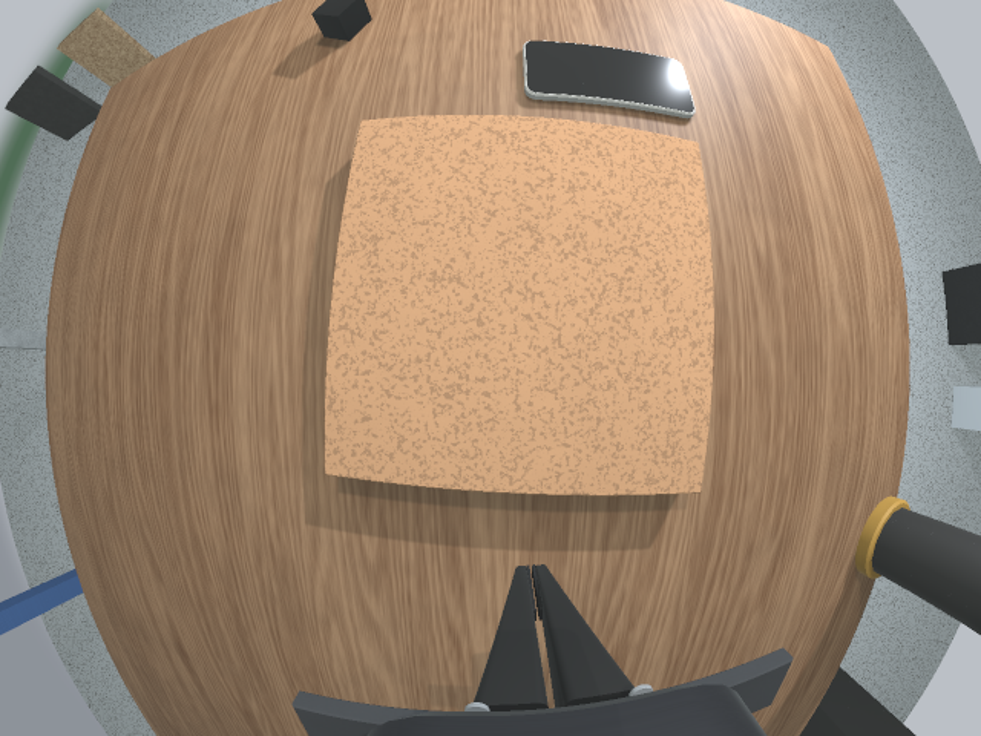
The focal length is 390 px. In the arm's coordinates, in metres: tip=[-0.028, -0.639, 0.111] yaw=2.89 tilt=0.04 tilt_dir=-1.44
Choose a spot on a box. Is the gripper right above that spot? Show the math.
Box: at (521, 308)
Spot straight below the gripper: (520, 491)
Gap right in the picture ≈ 0.005 m
Gap up in the picture ≈ 0.116 m
Picture right, in the arm's axes = (cos(yaw), sin(yaw)) = (cos(2.89), sin(2.89)) = (-0.969, 0.249)
Picture up, in the arm's axes = (-sin(yaw), cos(yaw)) = (-0.249, -0.969)
Move = gap right × picture right + gap up × picture up = 0.005 × (-0.969, 0.249) + 0.116 × (-0.249, -0.969) = (-0.034, -0.111) m
New position = tip + move = (-0.028, -0.639) + (-0.034, -0.111) = (-0.062, -0.750) m
Length of the move = √((-0.034)² + (-0.111)²) = 0.116 m
Lined up (within 0.02 m)? 0.116 ≥ 0.02, so no
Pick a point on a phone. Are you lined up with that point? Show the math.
Phone: at (606, 77)
Spot straight below the gripper: (520, 491)
Gap right in the picture ≈ 0.089 m
Gap up in the picture ≈ 0.311 m
Picture right, in the arm's axes = (cos(yaw), sin(yaw)) = (cos(2.89), sin(2.89)) = (-0.969, 0.249)
Picture up, in the arm's axes = (-sin(yaw), cos(yaw)) = (-0.249, -0.969)
Move = gap right × picture right + gap up × picture up = 0.089 × (-0.969, 0.249) + 0.311 × (-0.249, -0.969) = (-0.164, -0.279) m
New position = tip + move = (-0.028, -0.639) + (-0.164, -0.279) = (-0.192, -0.918) m
Length of the move = √((-0.164)² + (-0.279)²) = 0.324 m
Lined up (within 0.02 m)? 0.324 ≥ 0.02, so no
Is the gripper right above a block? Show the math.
Block: at (342, 19)
Spot straight below the gripper: (520, 491)
Gap right in the picture ≈ -0.130 m
Gap up in the picture ≈ 0.400 m
Picture right, in the arm's axes = (cos(yaw), sin(yaw)) = (cos(2.89), sin(2.89)) = (-0.969, 0.249)
Picture up, in the arm's axes = (-sin(yaw), cos(yaw)) = (-0.249, -0.969)
Move = gap right × picture right + gap up × picture up = -0.130 × (-0.969, 0.249) + 0.400 × (-0.249, -0.969) = (0.026, -0.420) m
New position = tip + move = (-0.028, -0.639) + (0.026, -0.420) = (-0.002, -1.059) m
Length of the move = √(0.026² + (-0.420)²) = 0.421 m
Lined up (within 0.02 m)? 0.421 ≥ 0.02, so no
